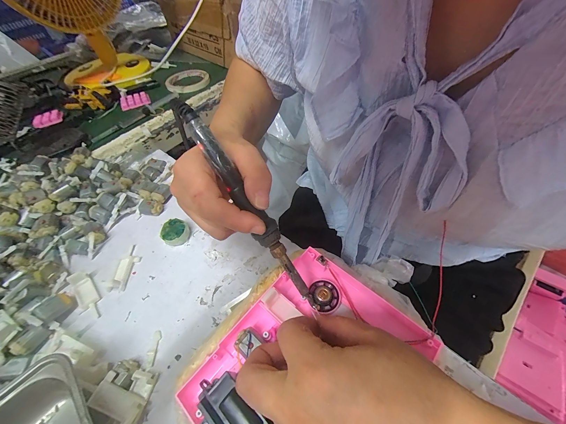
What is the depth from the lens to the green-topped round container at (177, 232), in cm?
30.9
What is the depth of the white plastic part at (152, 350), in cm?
23.6
